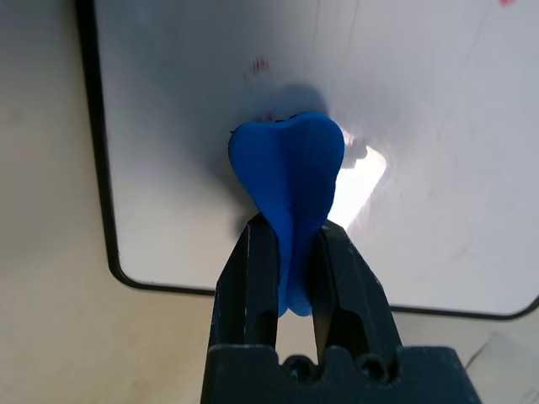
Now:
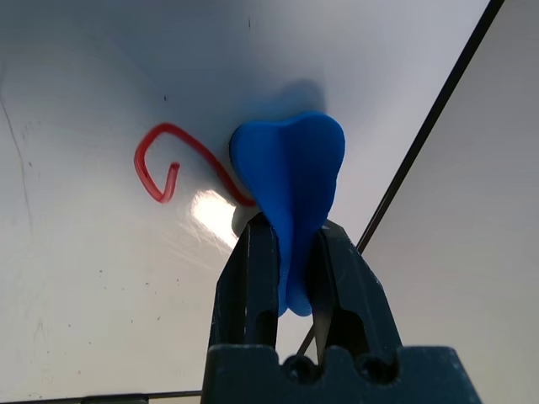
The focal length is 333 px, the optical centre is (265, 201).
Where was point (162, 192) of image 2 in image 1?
moved
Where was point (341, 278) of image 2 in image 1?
on the gripper
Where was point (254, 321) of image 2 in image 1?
on the gripper
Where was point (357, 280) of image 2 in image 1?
on the gripper
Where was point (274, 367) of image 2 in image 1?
on the gripper
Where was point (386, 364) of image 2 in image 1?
on the gripper
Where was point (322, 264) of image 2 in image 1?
on the gripper
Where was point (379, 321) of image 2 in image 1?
on the gripper
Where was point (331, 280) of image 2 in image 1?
on the gripper
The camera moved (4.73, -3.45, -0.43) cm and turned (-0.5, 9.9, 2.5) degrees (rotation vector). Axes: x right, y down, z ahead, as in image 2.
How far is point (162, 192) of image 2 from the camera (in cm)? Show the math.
In image 1: it moved, so can't triangulate
Depth by eye ≈ 12.3 cm
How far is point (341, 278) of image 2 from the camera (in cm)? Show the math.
In image 1: it moves with the camera, so can't triangulate
Depth by eye ≈ 8.7 cm
